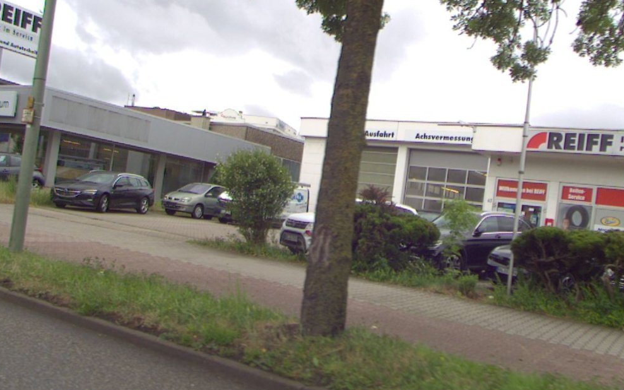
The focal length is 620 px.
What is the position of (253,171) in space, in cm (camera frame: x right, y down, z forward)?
(-126, -50, 1386)

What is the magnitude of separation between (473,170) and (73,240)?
18.9m

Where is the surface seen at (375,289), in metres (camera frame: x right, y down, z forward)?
(1.12, 1.61, 10.88)

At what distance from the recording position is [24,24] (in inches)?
842

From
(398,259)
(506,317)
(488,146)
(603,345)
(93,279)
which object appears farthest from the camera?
(488,146)

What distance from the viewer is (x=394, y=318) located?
8.20 m

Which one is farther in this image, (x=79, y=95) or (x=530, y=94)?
(x=79, y=95)

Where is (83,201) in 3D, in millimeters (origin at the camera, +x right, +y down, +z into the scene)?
(-7760, 224, 21675)

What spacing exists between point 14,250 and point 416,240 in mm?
7283

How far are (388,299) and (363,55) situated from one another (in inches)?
210

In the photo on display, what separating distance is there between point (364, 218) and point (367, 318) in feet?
16.6

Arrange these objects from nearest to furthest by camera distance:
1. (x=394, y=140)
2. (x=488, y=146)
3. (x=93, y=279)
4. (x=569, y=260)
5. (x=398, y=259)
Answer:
(x=93, y=279) → (x=569, y=260) → (x=398, y=259) → (x=488, y=146) → (x=394, y=140)

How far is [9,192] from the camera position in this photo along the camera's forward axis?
69.8ft

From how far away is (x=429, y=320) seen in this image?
8.34m

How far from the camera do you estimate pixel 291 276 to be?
11.1 meters

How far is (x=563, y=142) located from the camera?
2040 cm

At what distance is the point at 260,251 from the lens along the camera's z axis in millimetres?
14062

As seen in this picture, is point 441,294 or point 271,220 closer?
point 441,294

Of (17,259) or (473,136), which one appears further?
(473,136)

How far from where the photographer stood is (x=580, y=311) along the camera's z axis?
10078 mm

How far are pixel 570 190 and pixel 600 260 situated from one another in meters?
11.1

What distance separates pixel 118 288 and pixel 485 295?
7.65 m

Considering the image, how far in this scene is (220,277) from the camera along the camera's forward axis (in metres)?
10.2
